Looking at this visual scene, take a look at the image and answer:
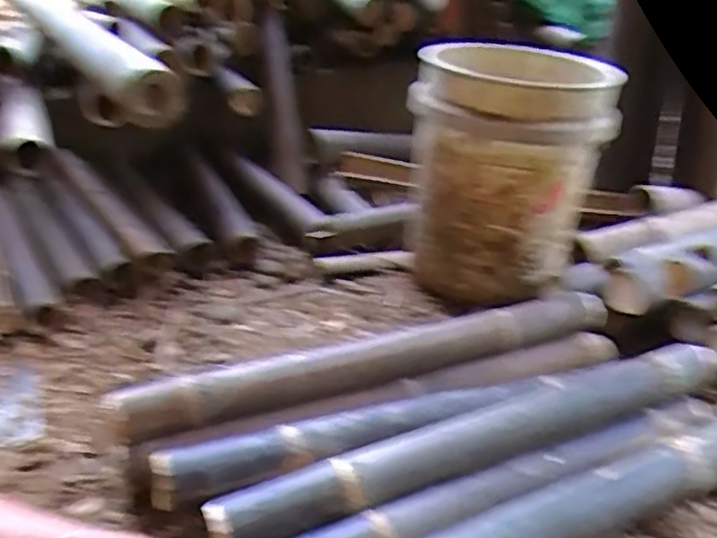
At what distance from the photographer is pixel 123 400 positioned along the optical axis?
2.313 ft

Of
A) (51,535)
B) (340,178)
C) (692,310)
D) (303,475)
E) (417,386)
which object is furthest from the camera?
(340,178)

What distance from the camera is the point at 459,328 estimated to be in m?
0.841

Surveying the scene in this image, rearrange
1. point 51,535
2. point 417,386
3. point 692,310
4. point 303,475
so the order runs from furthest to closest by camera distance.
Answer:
point 692,310
point 417,386
point 303,475
point 51,535

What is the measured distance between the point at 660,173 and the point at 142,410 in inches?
47.06

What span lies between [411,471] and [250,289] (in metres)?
0.491

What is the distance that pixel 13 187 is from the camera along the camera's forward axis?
1133 millimetres

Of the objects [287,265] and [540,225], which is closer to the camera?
[540,225]

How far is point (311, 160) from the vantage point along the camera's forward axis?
135.6 cm

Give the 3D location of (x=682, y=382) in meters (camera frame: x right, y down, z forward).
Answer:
(0.428, 0.149, 0.825)

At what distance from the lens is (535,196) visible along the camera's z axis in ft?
3.150

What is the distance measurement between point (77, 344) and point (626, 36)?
1.190 m

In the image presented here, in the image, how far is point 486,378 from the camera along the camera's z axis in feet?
2.859

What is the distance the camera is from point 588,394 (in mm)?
796

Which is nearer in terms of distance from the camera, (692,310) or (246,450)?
(246,450)

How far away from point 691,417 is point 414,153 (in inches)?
22.92

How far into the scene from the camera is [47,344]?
36.83 inches

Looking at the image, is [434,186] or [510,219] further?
[434,186]

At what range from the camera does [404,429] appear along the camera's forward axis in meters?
0.734

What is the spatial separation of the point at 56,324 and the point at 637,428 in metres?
0.838

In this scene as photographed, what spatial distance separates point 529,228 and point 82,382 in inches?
27.84

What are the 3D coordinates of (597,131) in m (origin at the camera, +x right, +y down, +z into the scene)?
(0.363, -0.209, 0.950)

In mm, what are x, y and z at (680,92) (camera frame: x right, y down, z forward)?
(678, -371, 1314)
